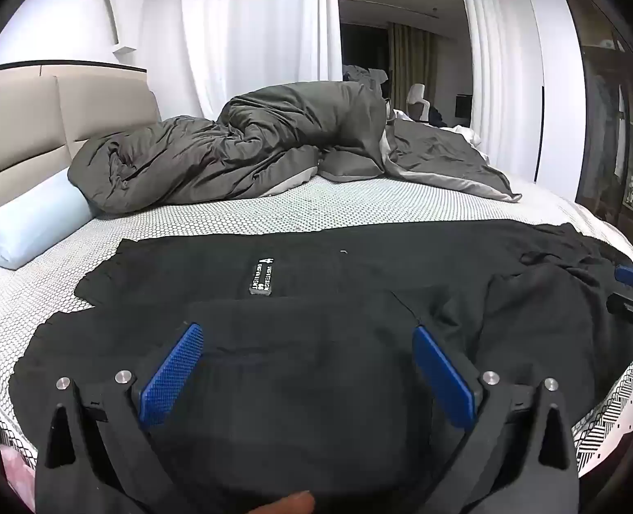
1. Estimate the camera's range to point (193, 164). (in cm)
It's about 62.7 centimetres away.
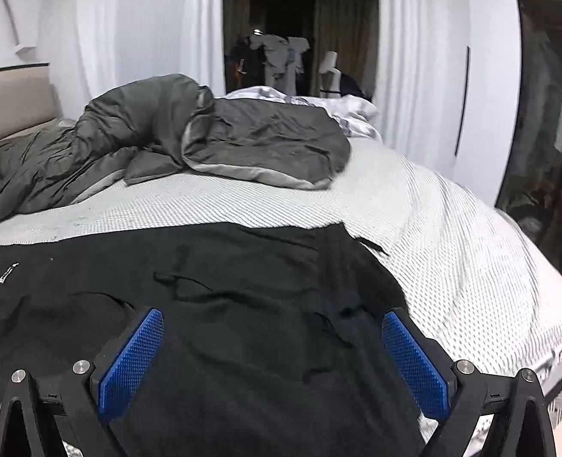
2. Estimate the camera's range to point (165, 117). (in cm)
It's about 79.0 centimetres away.
